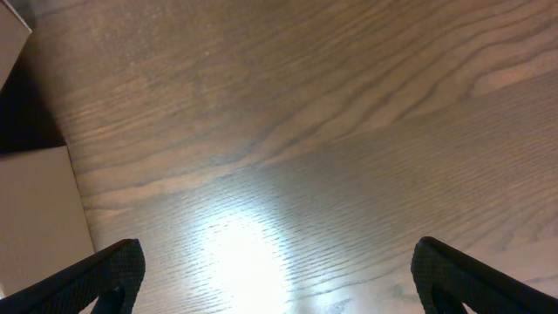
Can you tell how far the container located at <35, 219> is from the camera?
232mm
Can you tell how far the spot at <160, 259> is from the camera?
308mm
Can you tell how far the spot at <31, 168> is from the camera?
236mm
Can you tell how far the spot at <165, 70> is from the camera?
269mm
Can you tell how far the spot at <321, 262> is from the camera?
313mm
